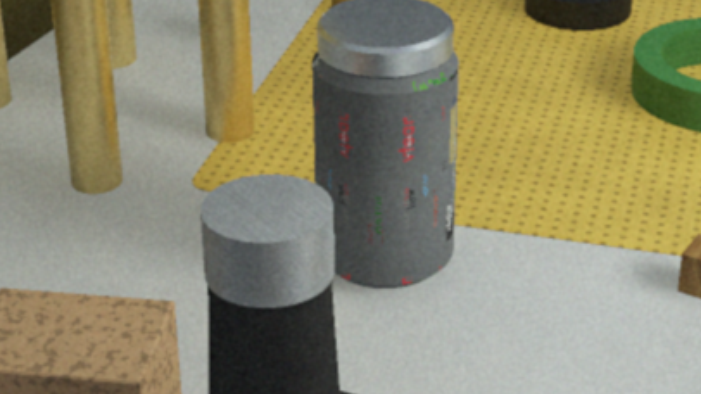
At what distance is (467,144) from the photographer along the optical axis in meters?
0.86

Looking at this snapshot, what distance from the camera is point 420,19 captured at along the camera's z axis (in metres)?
0.70

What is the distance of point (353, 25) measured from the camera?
2.274 feet

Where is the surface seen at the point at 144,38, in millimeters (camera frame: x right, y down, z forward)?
(-130, -100, 981)

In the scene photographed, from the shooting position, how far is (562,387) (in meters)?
0.67

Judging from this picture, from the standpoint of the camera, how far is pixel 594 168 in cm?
83.3

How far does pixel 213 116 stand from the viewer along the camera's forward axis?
33.68 inches

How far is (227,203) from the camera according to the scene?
0.35 metres

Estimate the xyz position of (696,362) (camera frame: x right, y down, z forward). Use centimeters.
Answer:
(15.0, 7.1, 68.7)

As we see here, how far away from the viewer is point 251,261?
342 millimetres

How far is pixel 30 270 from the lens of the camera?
75.3cm
